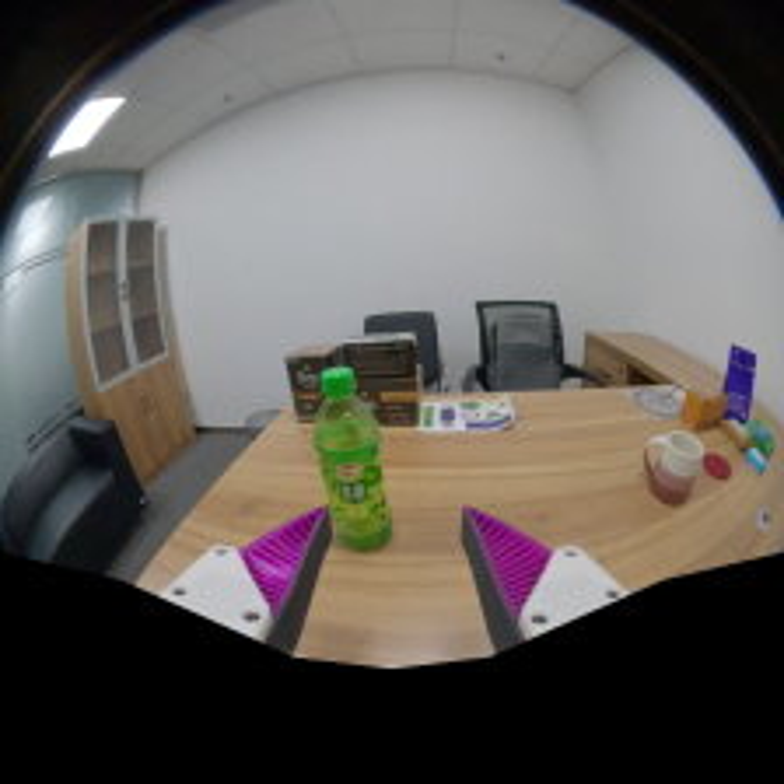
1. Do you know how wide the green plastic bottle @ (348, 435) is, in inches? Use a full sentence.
The breadth of the green plastic bottle @ (348, 435) is about 2.0 in.
